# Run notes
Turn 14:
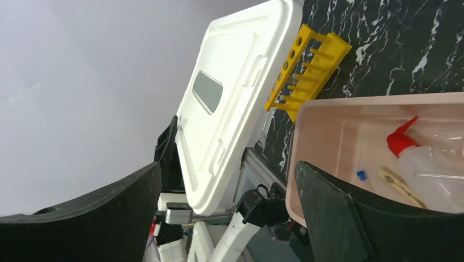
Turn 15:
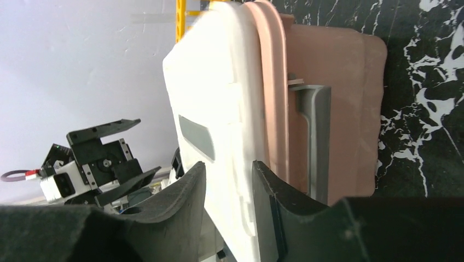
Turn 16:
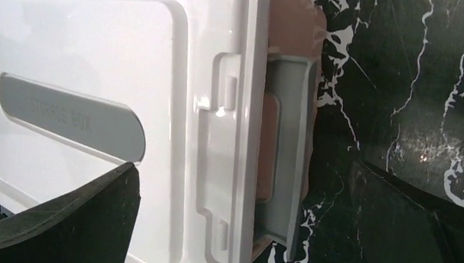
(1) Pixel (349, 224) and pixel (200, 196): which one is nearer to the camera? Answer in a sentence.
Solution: The nearer to the camera, of pixel (349, 224) and pixel (200, 196), is pixel (200, 196).
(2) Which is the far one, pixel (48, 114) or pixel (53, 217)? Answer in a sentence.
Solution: Comparing how far pixel (48, 114) and pixel (53, 217) are from the camera, the farther is pixel (48, 114).
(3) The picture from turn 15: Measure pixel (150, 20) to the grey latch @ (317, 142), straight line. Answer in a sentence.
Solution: Going straight from pixel (150, 20) to the grey latch @ (317, 142) covers 70.9 centimeters.
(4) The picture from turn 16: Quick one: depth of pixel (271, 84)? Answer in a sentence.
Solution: In camera coordinates, pixel (271, 84) has a depth of 19.3 centimeters.
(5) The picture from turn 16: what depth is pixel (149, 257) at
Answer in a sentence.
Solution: The camera is separated from pixel (149, 257) by 22.0 centimeters.
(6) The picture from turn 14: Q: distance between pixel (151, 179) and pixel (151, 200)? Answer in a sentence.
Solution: A straight line from pixel (151, 179) to pixel (151, 200) would be 1.2 centimeters long.
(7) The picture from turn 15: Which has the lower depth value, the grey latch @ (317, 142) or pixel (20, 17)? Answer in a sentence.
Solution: For the grey latch @ (317, 142) versus pixel (20, 17), closer to the camera is the grey latch @ (317, 142).
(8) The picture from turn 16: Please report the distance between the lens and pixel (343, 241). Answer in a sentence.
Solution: The distance between the lens and pixel (343, 241) is 31.9 centimeters.
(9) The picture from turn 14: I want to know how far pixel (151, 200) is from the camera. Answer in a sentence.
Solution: The image puts pixel (151, 200) at a depth of 12.6 centimeters.
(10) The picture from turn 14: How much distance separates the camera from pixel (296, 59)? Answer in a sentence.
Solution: Pixel (296, 59) is at a depth of 54.8 centimeters.
